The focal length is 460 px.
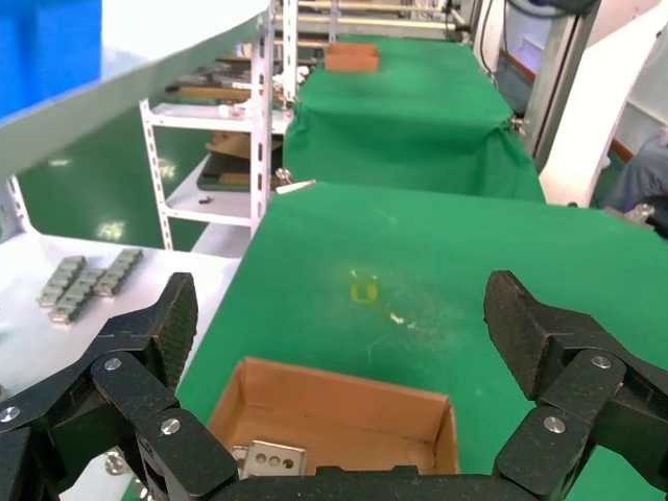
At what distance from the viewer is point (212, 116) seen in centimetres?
143.0

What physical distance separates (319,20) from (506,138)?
5.276 feet

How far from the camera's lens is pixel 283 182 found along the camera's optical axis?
2.701 feet

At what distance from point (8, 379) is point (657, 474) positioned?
25.09 inches

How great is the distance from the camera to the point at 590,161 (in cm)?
175.5

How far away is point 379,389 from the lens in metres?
0.386

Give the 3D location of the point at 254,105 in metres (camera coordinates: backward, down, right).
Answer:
(-0.660, -0.211, -0.118)

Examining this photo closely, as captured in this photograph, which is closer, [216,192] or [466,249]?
[466,249]

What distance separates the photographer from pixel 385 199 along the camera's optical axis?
30.52 inches

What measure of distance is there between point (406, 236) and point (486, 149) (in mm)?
711

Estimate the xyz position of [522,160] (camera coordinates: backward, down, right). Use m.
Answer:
(-1.254, -0.243, 0.505)

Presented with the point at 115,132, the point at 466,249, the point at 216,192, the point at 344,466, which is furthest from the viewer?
the point at 115,132

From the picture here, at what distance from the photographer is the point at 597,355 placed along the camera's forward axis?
111 mm

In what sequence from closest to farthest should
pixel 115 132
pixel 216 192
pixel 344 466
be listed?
pixel 344 466 → pixel 216 192 → pixel 115 132

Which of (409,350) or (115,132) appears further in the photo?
(115,132)

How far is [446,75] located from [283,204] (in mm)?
1095

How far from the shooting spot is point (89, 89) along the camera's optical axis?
23.8 cm

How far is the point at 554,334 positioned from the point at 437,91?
1.412 meters

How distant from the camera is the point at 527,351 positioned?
13.1 centimetres

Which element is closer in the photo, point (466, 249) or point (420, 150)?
point (466, 249)

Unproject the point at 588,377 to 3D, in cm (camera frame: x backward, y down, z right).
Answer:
(-10.2, 2.8, 5.6)

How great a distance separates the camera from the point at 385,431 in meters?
0.407

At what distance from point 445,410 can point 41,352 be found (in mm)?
507
